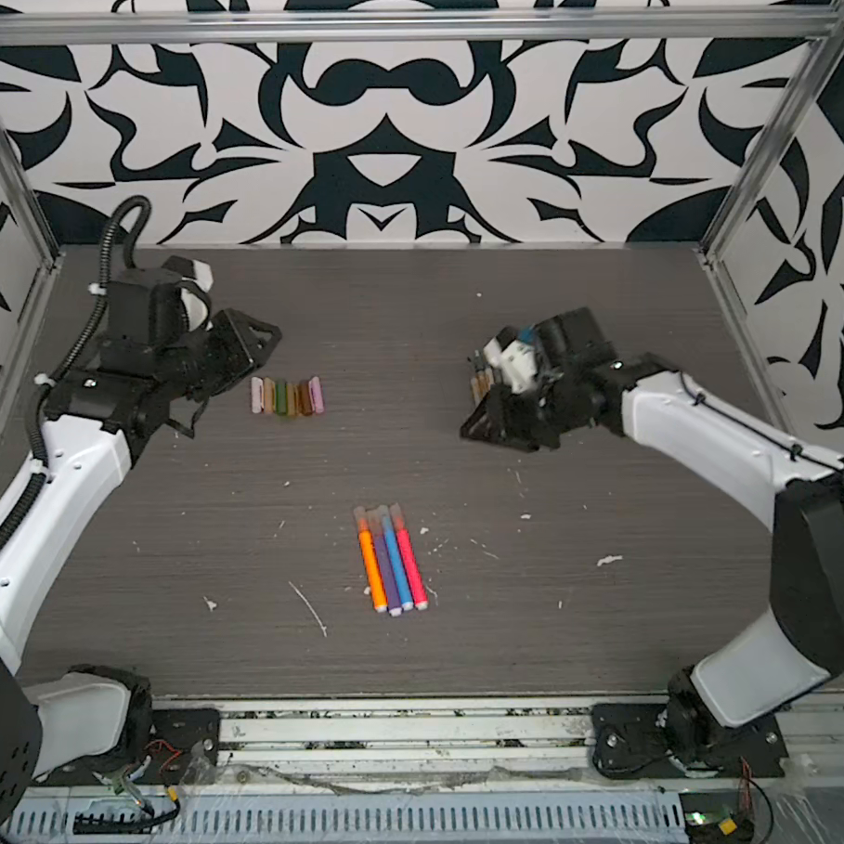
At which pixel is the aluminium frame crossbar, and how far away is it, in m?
(177, 24), 0.958 m
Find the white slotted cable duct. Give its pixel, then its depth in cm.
(572, 813), 71.8 cm
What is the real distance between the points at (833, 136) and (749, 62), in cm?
15.5
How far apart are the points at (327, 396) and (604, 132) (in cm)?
60.0
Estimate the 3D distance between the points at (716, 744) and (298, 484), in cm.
53.8
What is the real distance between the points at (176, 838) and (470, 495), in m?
0.499
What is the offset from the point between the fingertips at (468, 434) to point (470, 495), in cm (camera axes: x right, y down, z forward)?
1.1, 9.1, 5.3
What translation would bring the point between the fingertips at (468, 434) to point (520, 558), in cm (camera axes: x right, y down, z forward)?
6.6, 15.8, 0.2
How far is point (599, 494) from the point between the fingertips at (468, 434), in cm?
21.0
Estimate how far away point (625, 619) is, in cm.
83.5
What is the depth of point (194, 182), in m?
1.175
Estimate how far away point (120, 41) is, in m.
0.987
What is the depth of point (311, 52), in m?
1.003
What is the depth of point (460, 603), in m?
0.853
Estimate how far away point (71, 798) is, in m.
0.726
